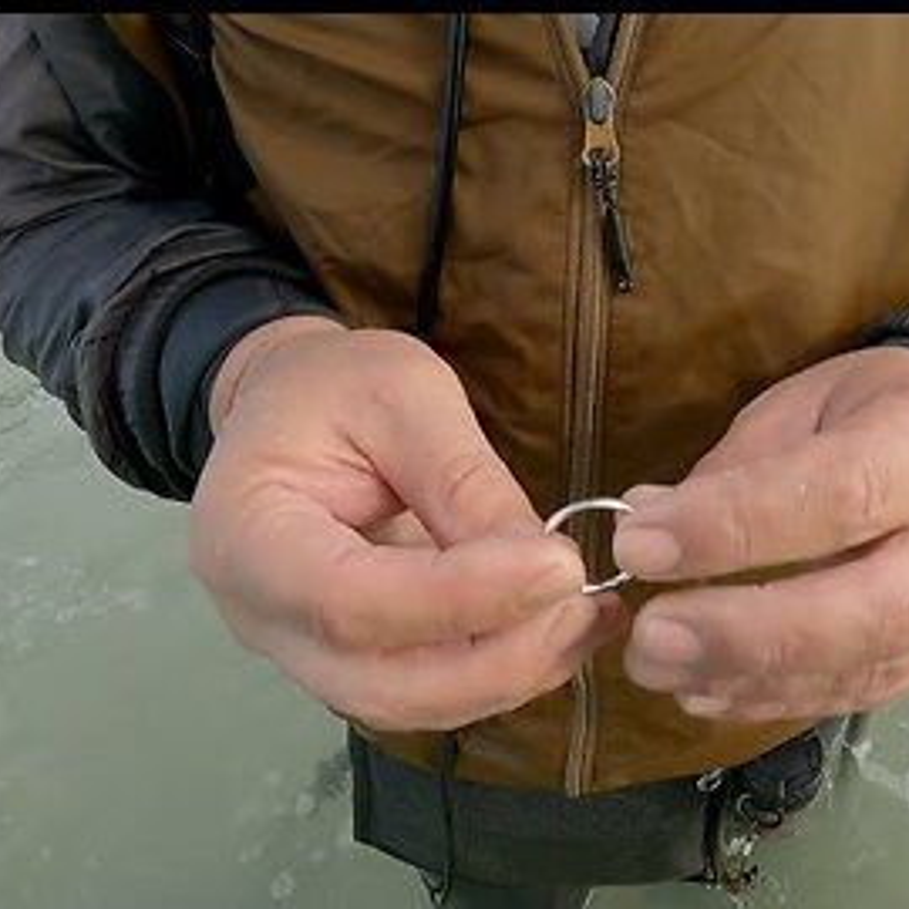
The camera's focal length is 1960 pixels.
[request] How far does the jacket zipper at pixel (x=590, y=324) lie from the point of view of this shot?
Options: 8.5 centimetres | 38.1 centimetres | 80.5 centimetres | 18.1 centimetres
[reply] 80.5 centimetres
